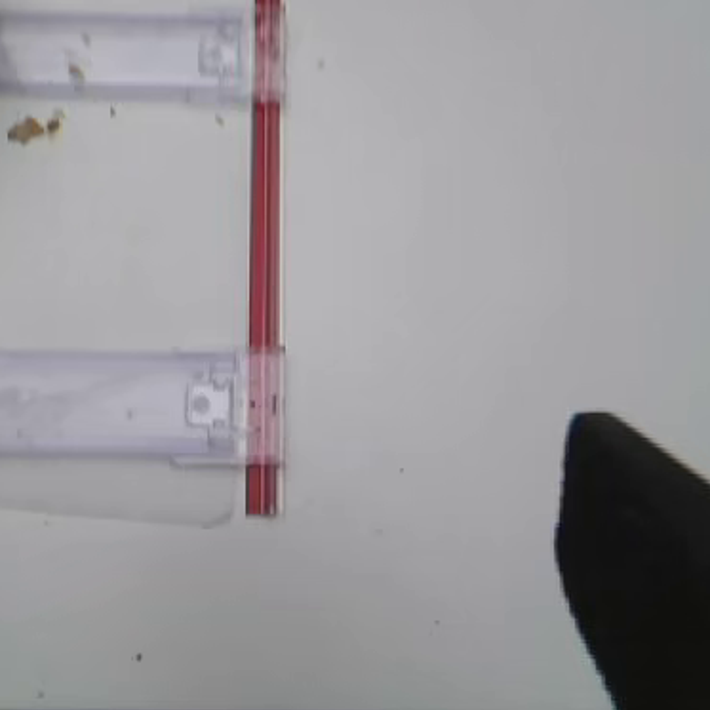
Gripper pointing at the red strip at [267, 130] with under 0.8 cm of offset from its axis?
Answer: No
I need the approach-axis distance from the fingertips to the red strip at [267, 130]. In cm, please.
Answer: 23.0 cm
